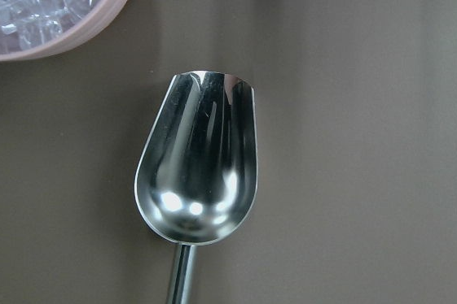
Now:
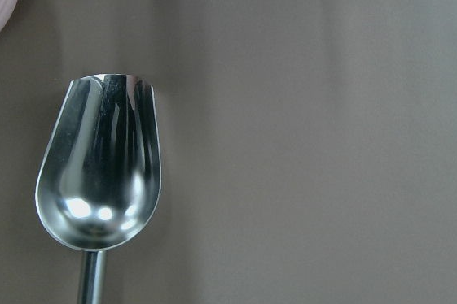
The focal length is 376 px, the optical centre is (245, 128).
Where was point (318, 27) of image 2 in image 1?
[416, 42]
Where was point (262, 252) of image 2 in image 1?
[340, 261]
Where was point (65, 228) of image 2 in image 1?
[160, 219]
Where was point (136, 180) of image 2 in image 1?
[230, 178]
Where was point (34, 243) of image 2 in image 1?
[117, 230]
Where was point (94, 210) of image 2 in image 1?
[186, 204]
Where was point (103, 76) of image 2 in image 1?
[203, 73]
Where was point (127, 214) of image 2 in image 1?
[218, 211]
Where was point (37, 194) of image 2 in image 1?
[136, 183]
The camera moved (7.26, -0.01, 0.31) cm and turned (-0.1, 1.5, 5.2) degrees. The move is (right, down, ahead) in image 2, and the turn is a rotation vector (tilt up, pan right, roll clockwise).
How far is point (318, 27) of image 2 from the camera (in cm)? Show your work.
Match in image 1: (416, 42)
Lens distortion: small
With the camera's turn undone = (416, 42) rotated by (0.1, -1.5, -5.2) degrees = (396, 28)
Shift in x = 396 - 318 = 78 px
Pixels from centre = 396 - 245 = 151 px
Depth = (focal length * move right - pixels from centre * move ahead) / shift = (376 * 7.26 - 151 * 0.31) / 78 = (2729.76 - 46.81) / 78 = 2682.95 / 78 = 34.4 cm
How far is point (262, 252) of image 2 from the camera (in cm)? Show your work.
Match in image 1: (340, 261)
Lens distortion: small
With the camera's turn undone = (340, 261) rotated by (0.1, -1.5, -5.2) degrees = (341, 251)
Shift in x = 341 - 262 = 79 px
Pixels from centre = 341 - 245 = 96 px
Depth = (focal length * move right - pixels from centre * move ahead) / shift = (376 * 7.26 - 96 * 0.31) / 79 = (2729.76 - 29.76) / 79 = 2700 / 79 = 34.2 cm
